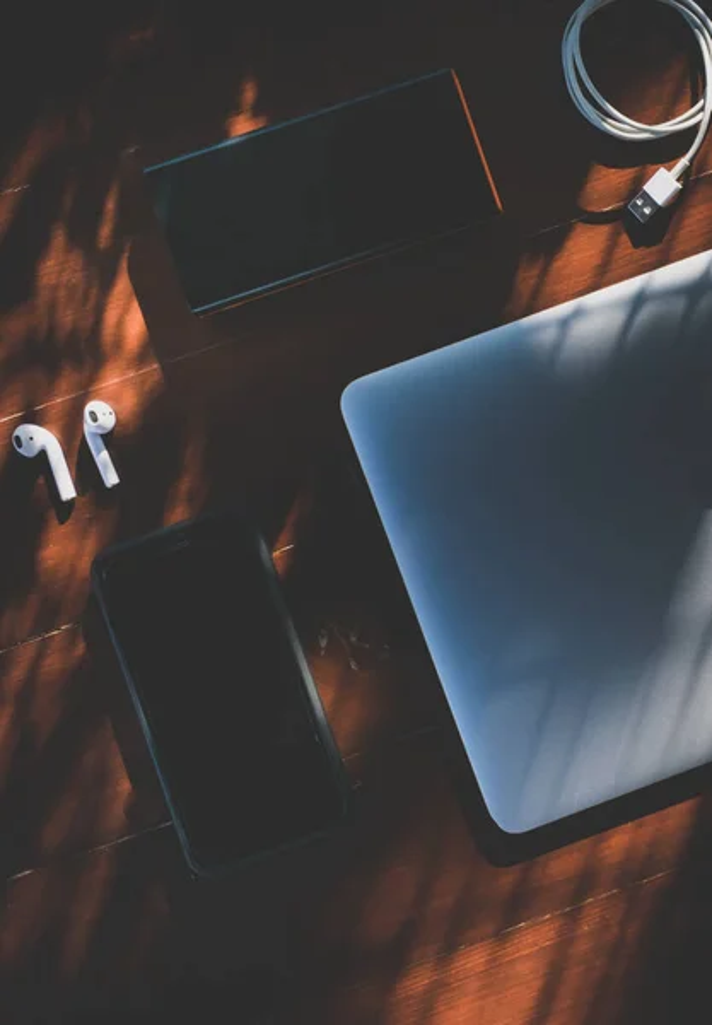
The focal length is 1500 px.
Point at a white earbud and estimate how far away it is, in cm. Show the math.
Location: (96, 441)
Edge pixels: (94, 400), (108, 486)
Span in the image = sqrt((108 - 94)^2 + (486 - 400)^2) = 87 px
Real span: about 4.0 cm
Distance = focal length * real span / span in the image = 1500 * 4.0 / 87 = 69.0 cm
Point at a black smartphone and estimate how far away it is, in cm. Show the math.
Location: (222, 691)
Edge pixels: (168, 530), (274, 848)
Span in the image = sqrt((274 - 168)^2 + (848 - 530)^2) = 335 px
Real span: about 14.8 cm
Distance = focal length * real span / span in the image = 1500 * 14.8 / 335 = 66.3 cm
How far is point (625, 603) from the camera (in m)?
0.606
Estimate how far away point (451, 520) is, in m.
0.615
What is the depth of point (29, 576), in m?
0.701
